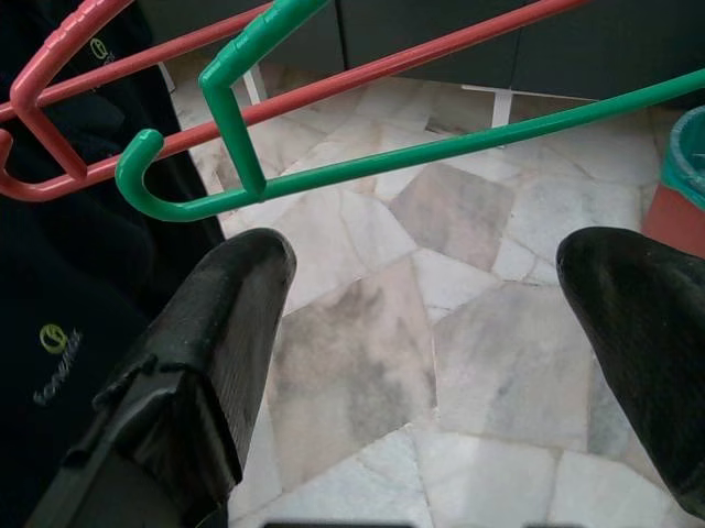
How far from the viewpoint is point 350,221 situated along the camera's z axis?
104.4cm

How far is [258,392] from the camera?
0.263 feet

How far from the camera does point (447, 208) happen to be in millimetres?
1025

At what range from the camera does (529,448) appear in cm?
69.9

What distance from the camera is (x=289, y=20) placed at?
0.303 feet

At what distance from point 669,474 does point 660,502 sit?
2.468 feet

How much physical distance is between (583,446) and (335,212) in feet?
2.237

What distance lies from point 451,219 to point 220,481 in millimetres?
974

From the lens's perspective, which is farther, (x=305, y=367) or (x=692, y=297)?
(x=305, y=367)

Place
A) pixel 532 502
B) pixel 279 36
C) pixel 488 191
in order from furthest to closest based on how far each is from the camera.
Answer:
pixel 488 191 > pixel 532 502 > pixel 279 36

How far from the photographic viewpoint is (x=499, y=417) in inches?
28.89

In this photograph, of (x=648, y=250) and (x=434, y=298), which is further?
(x=434, y=298)

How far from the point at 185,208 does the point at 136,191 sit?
0.015 m

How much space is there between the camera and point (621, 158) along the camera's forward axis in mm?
1035

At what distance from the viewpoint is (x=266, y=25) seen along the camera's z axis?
0.301ft

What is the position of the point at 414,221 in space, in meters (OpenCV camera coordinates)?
(0.140, -0.084, 1.016)

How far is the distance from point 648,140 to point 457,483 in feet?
2.991

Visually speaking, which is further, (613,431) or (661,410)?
(613,431)

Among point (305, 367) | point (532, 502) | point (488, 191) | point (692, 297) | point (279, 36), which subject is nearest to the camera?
point (692, 297)

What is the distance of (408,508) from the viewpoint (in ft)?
2.199

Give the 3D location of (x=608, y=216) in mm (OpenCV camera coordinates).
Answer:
(542, -90, 941)

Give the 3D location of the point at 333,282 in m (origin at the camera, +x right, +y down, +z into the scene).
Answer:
(-0.043, 0.050, 0.946)
